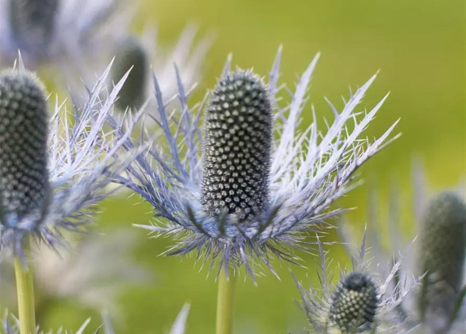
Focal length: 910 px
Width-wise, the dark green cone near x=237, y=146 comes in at 1.6 cm.
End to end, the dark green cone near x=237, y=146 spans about 3.4 cm.
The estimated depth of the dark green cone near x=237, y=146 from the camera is 21.7 cm.
